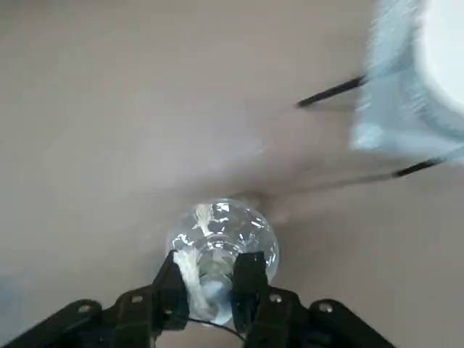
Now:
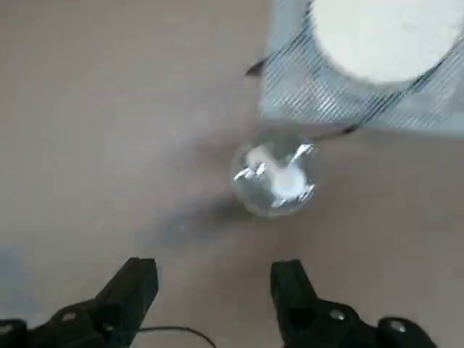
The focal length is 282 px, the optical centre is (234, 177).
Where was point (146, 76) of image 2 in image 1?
[196, 96]
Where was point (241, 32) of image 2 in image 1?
[299, 62]
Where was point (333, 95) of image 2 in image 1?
[435, 125]
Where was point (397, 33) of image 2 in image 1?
out of view
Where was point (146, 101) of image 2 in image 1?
[192, 121]
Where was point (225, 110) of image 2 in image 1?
[275, 138]
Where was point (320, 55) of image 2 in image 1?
[425, 82]
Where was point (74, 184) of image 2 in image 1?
[101, 203]
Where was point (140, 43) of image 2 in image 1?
[194, 62]
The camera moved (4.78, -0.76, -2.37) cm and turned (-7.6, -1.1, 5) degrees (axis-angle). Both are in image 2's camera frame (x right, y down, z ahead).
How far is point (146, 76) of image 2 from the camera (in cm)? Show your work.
Match in image 1: (196, 96)
Lens distortion: small
Without the rotation = (196, 96) rotated by (7.6, 1.1, -5) degrees = (191, 58)
Disparity in x = 191 − 146 = 45 px
Pixels from centre = 191 − 234 = -43 px
Depth = (focal length × move right − pixels from centre × move ahead) ÷ disparity = (282 × 4.78 − (-43) × (-2.37)) ÷ 45 = (1347.96 − 101.91) ÷ 45 = 1246.05 ÷ 45 = 27.7 cm
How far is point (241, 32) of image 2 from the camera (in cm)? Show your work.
Match in image 1: (299, 62)
Lens distortion: small
Without the rotation = (299, 62) rotated by (7.6, 1.1, -5) degrees = (297, 9)
Disparity in x = 297 − 241 = 56 px
Pixels from centre = 297 − 234 = 63 px
Depth = (focal length × move right − pixels from centre × move ahead) ÷ disparity = (282 × 4.78 − 63 × (-2.37)) ÷ 56 = (1347.96 − (-149.31)) ÷ 56 = 1497.27 ÷ 56 = 26.7 cm
